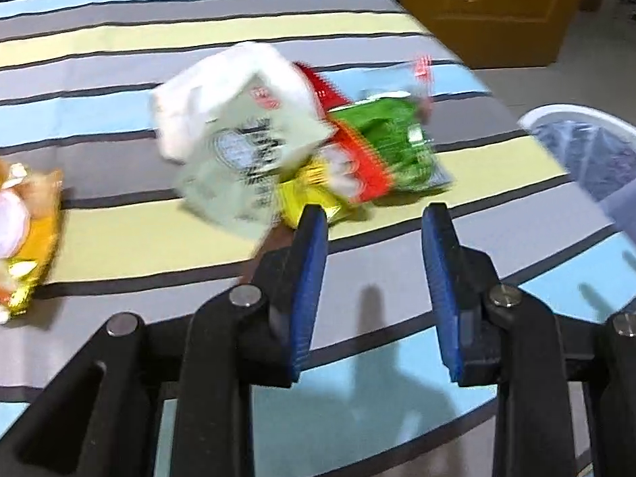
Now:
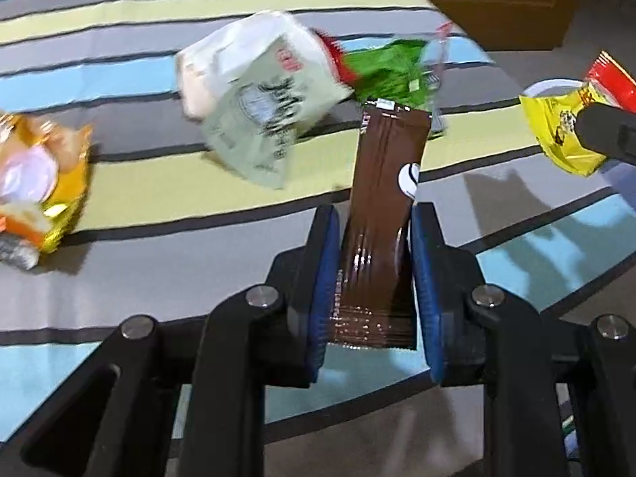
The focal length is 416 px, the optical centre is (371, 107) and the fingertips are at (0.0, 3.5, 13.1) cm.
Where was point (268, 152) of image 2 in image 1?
[248, 201]
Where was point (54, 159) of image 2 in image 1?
[24, 204]
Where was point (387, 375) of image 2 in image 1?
[372, 442]
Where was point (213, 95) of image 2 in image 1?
[189, 137]
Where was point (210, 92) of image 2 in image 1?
[186, 133]
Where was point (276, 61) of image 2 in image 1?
[253, 100]
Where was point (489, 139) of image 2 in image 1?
[485, 179]
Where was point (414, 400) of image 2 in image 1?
[402, 469]
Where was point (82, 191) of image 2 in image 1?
[53, 241]
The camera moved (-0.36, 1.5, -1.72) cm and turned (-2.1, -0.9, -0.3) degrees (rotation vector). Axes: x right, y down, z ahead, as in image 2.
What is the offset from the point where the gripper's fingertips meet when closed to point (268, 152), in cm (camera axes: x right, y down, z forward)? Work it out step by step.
In image 1: (248, 201)
Lens distortion: too large to triangulate
Depth by eye: about 21.7 cm
Right of the camera = (x - centre x) * depth / focal length = (268 - 371) * 21.7 / 416 = -5.4 cm
Down from the camera = (y - centre y) * depth / focal length = (152 - 107) * 21.7 / 416 = 2.3 cm
Offset = (right, down, depth) - fingertips = (-5.4, 2.3, 21.7) - (0.0, 3.5, 13.1) = (-5.4, -1.2, 8.6) cm
Between the fingers? no
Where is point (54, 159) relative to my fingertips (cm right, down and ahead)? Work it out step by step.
In image 1: (24, 204)
Lens distortion: too large to triangulate
Depth by eye: about 17.2 cm
Right of the camera: about -16.8 cm
Down from the camera: about 2.7 cm
Offset = (right, down, depth) - fingertips = (-16.8, 2.7, 17.2) - (0.0, 3.5, 13.1) = (-16.8, -0.8, 4.1) cm
Between the fingers? no
